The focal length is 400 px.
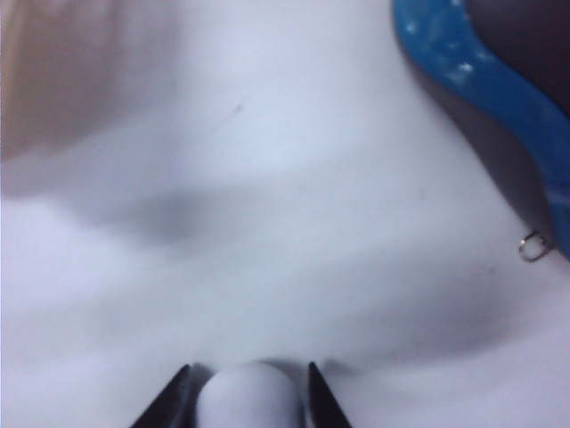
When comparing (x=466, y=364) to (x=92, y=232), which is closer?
(x=92, y=232)

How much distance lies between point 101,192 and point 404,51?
7.5cm

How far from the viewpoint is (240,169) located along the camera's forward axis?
0.093 metres

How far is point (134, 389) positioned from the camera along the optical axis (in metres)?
0.100

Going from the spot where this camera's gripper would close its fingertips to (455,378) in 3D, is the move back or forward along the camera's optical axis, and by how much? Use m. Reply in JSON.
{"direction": "forward", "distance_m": 0.019}

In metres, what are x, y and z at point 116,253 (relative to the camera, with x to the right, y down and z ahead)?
(-0.040, 0.009, 0.093)

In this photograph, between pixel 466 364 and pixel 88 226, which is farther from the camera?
pixel 466 364

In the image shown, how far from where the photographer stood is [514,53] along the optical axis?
0.068 metres

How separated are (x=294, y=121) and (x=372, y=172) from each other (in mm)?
23

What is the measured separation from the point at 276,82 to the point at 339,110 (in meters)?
0.016

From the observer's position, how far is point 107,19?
8.3cm

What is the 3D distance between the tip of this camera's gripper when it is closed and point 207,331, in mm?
14

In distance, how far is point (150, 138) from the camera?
0.291 ft

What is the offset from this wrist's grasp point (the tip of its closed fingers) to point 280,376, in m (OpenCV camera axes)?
(0.007, 0.002, 0.001)

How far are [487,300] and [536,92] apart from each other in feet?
0.203

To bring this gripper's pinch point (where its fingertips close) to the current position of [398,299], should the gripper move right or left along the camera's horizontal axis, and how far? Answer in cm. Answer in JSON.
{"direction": "right", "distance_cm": 3.7}

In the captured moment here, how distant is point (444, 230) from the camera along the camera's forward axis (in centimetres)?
10.5

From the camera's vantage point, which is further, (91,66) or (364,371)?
(364,371)

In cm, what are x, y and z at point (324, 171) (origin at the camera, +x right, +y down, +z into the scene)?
(0.8, -1.0, 9.6)

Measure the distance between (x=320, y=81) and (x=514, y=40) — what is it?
3.9 cm

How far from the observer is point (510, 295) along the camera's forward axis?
0.367 feet

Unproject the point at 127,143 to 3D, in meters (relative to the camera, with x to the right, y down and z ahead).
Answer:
(-0.035, -0.015, 0.088)

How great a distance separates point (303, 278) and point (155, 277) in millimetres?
35

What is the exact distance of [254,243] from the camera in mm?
97

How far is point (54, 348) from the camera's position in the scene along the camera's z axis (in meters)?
0.095
